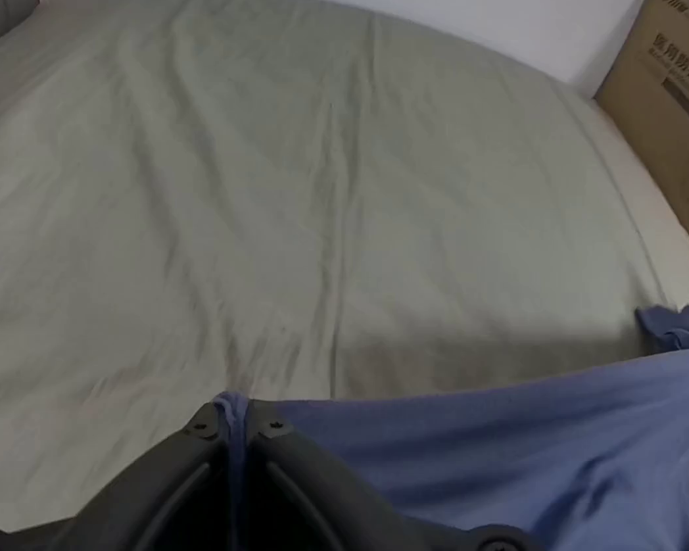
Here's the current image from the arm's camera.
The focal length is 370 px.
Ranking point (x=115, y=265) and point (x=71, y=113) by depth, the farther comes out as point (x=71, y=113).
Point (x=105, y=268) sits 21.3 cm from the camera.
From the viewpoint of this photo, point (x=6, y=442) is 13.5 cm away.
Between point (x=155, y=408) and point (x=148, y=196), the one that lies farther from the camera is point (x=148, y=196).
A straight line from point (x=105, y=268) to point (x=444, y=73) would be 58.6 cm long.
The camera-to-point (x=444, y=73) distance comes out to 56.2 cm.
